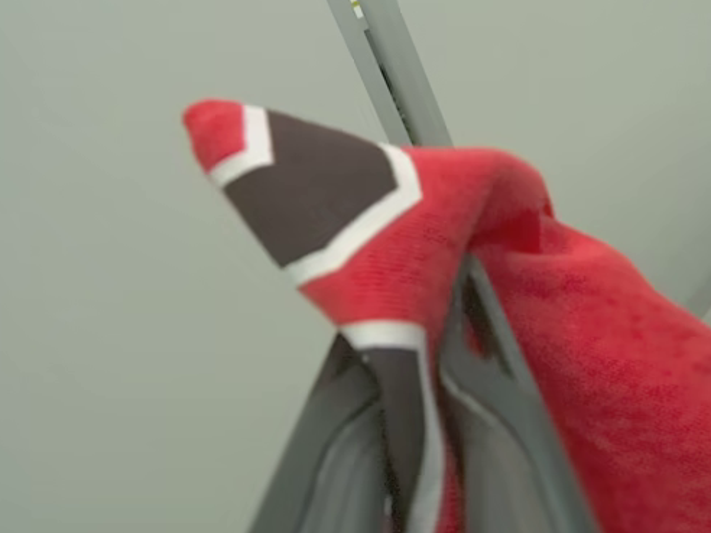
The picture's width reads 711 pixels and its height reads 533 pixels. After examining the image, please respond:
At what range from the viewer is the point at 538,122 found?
2.939 ft

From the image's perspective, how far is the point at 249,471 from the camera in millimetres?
674

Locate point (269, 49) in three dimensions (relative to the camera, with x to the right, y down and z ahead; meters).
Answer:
(-0.081, -0.208, 0.673)

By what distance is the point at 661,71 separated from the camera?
105.2 centimetres

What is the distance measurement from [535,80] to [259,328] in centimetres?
48.8

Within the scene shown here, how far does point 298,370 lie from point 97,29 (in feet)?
1.167

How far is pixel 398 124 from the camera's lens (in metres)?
0.770

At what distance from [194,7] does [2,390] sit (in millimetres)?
353

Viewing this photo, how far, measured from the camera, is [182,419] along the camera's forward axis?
2.086 feet

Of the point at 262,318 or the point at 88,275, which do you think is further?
the point at 262,318

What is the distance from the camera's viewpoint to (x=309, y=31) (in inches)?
27.51

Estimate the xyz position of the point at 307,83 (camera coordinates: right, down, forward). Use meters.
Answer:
(-0.047, -0.183, 0.700)

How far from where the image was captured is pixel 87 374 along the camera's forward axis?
58.6 cm

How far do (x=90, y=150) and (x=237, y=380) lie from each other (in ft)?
0.790

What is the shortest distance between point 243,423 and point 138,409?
0.333ft

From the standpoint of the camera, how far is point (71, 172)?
57.0cm

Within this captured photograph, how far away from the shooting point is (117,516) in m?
0.605

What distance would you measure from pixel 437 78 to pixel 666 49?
48.8 centimetres

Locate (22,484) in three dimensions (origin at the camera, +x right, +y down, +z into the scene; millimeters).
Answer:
(-253, 167, 560)
